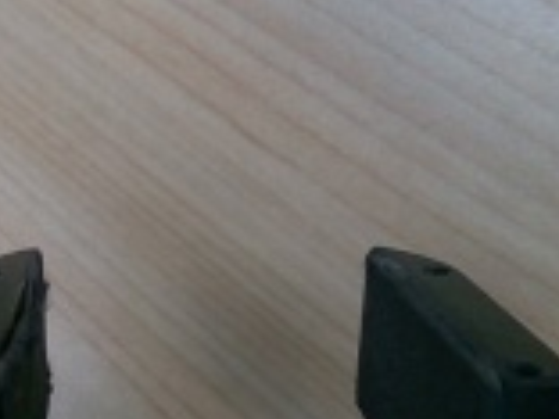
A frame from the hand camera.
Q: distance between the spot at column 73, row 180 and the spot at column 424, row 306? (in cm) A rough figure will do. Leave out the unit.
7
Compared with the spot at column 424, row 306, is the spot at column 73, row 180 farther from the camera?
yep
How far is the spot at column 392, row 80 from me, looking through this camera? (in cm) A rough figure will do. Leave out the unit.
14
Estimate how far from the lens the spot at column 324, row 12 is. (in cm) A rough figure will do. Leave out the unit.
14
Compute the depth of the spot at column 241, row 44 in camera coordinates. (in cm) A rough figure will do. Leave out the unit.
14
